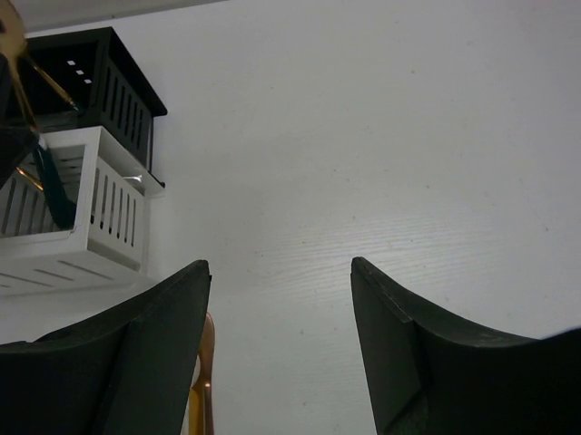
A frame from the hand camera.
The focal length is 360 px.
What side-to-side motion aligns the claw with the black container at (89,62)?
187 mm to the left

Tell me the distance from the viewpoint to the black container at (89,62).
339 mm

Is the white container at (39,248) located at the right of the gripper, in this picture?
no

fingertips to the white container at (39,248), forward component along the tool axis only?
68 mm

